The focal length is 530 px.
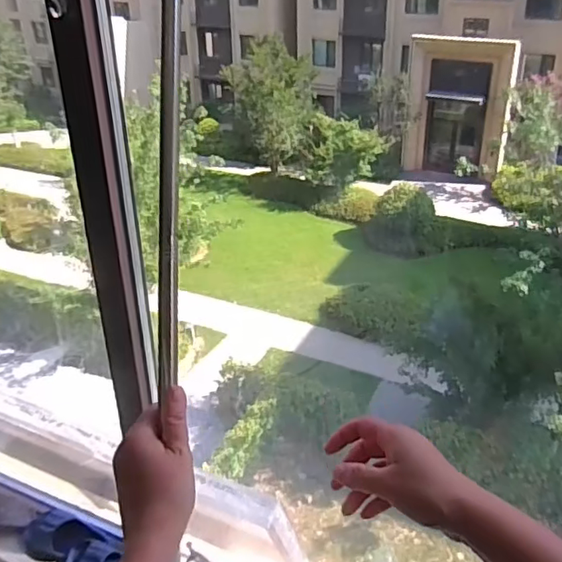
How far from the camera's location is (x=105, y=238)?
1116mm

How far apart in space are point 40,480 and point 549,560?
1.887 metres

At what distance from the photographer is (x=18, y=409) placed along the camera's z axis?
6.496 ft

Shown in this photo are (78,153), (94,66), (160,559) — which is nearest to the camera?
(160,559)

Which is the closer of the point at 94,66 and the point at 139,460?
the point at 139,460

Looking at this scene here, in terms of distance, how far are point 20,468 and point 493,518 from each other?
6.215 feet

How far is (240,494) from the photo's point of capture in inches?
61.79

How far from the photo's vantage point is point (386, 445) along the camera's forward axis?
48.1 cm

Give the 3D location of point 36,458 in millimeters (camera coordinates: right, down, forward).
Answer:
(-867, 628, 2111)

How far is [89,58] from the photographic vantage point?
916mm

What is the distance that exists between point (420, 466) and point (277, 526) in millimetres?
1362

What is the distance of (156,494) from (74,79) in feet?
2.472

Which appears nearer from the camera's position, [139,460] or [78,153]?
[139,460]

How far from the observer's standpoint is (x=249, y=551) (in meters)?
1.631

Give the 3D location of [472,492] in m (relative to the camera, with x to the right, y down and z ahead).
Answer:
(0.155, 0.167, 0.428)

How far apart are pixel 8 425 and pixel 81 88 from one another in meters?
1.439

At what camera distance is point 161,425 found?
1.698 ft

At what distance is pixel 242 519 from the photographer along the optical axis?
5.123ft

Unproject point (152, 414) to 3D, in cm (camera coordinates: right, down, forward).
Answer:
(-11.7, 12.2, 53.0)

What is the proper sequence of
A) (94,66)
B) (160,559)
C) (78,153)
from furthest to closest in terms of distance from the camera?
(78,153) > (94,66) > (160,559)

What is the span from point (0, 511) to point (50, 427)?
29.1cm

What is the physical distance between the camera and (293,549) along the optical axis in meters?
1.765
